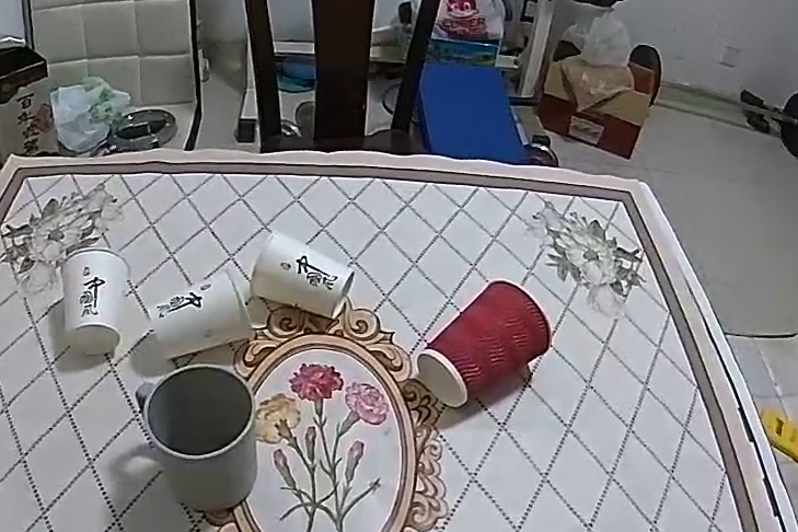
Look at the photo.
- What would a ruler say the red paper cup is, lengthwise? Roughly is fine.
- approx. 0.13 metres
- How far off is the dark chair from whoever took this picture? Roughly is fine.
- approx. 1.30 metres
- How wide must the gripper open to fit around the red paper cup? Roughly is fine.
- approx. 0.08 metres
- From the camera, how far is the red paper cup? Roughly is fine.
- approx. 0.60 metres
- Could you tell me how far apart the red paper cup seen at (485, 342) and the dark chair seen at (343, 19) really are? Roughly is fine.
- approx. 1.00 metres
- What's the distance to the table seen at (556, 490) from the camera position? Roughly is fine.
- approx. 0.58 metres
